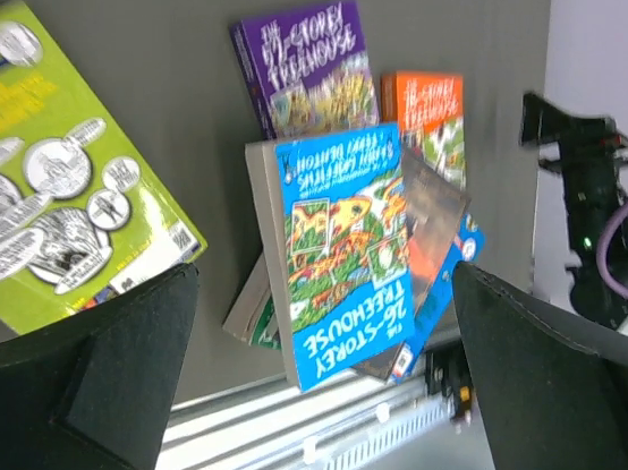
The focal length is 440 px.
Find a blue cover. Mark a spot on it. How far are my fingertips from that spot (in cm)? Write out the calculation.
Where the fingertips would meet: at (323, 271), depth ≈ 14.9 cm
Blue cover: at (349, 275), depth ≈ 36.1 cm
Forward = object depth - fingertip depth = 36.1 - 14.9 = 21.2 cm
Right of the fingertips ≈ 2.2 cm
Down from the fingertips ≈ 3.0 cm
Straight-line distance = sqrt(forward^2 + right^2 + down^2) = sqrt(21.2^2 + 2.2^2 + 3.0^2) = 21.5 cm
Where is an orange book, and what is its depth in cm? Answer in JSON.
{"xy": [424, 101], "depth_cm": 51.8}
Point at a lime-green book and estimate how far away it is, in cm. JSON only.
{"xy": [67, 220], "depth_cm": 27.3}
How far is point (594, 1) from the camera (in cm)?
79.8
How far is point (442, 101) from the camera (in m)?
0.540
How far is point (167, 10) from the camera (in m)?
0.327
